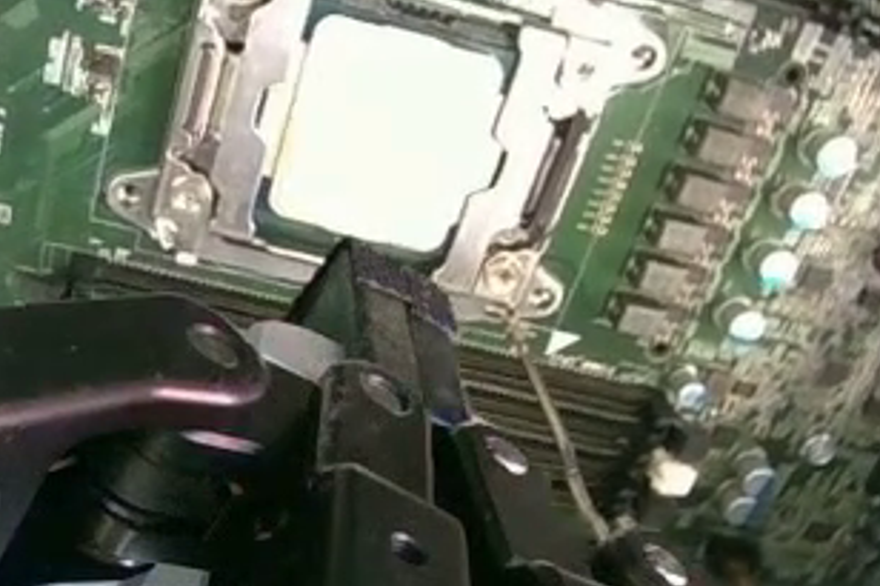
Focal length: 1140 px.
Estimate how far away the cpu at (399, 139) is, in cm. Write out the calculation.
Physical span ≈ 4.5 cm
Edges: (288, 105), (496, 169)
Apparent span = √((496 − 288)² + (169 − 105)²) = 218 px
Depth = focal length × physical span ÷ apparent span = 1140 × 4.5 ÷ 218 = 23.5 cm
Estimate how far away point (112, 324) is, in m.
0.110
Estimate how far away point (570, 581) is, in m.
0.103
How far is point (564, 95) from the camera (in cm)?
23.3
